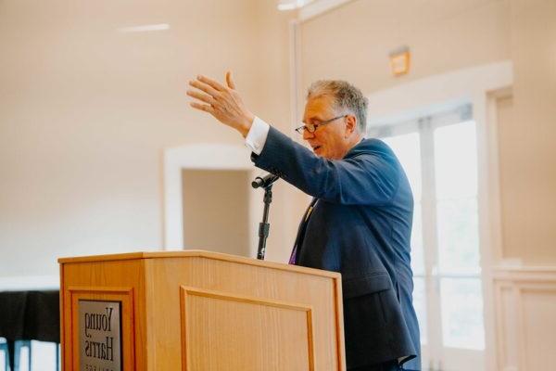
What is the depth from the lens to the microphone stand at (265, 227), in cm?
557.5
